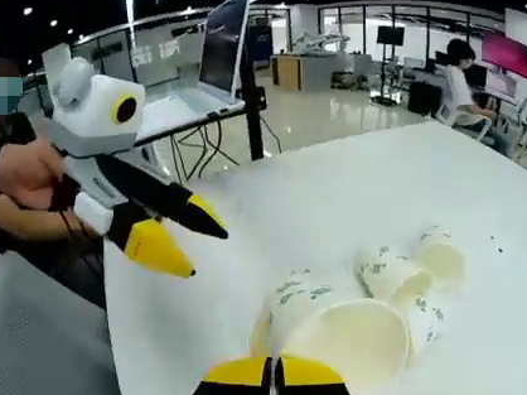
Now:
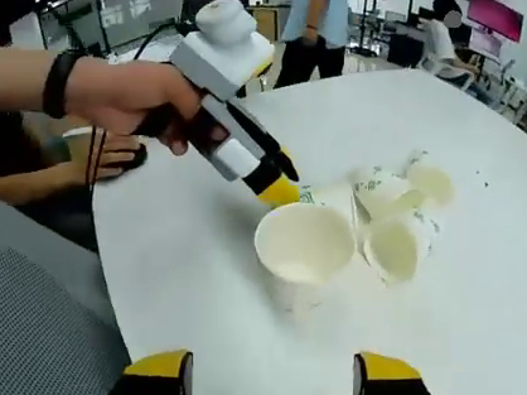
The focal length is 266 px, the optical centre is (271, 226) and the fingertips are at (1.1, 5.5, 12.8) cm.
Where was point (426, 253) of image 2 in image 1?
[427, 342]
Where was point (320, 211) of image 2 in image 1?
[314, 302]
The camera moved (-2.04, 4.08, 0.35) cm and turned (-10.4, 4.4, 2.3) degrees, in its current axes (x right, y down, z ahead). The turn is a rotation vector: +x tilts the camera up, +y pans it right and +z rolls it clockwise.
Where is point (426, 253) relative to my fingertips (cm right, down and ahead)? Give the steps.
Same point in image 1: (427, 342)
Lens distortion: too large to triangulate
Depth by eye ≈ 22.9 cm
Right of the camera ≈ 15.3 cm
Down from the camera ≈ 2.6 cm
From the fingertips = (right, down, depth) - fingertips = (15.3, 2.6, 22.9) - (1.1, 5.5, 12.8) = (14.2, -2.9, 10.1) cm
If I closed now, would that point be between the fingertips? no
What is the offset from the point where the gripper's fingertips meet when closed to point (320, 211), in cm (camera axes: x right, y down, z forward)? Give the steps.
Same point in image 1: (314, 302)
Lens distortion: too large to triangulate
Depth by eye ≈ 21.6 cm
Right of the camera = (x - centre x) × depth / focal length = (320 - 271) × 21.6 / 266 = 4.0 cm
Down from the camera = (y - centre y) × depth / focal length = (211 - 226) × 21.6 / 266 = -1.2 cm
From the fingertips = (right, down, depth) - fingertips = (4.0, -1.2, 21.6) - (1.1, 5.5, 12.8) = (2.9, -6.7, 8.8) cm
If I closed now, would that point be between the fingertips? no
